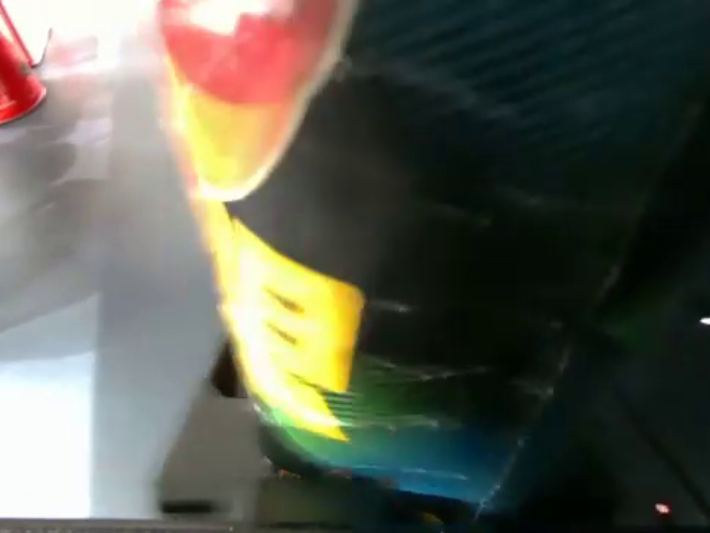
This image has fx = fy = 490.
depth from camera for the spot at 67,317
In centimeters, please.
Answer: 21.4
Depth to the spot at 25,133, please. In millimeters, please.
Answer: 313
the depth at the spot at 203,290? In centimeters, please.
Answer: 22.3
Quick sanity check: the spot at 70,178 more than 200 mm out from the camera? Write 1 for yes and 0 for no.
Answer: 1
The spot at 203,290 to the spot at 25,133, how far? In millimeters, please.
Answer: 204
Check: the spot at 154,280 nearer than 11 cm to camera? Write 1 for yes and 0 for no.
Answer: 0
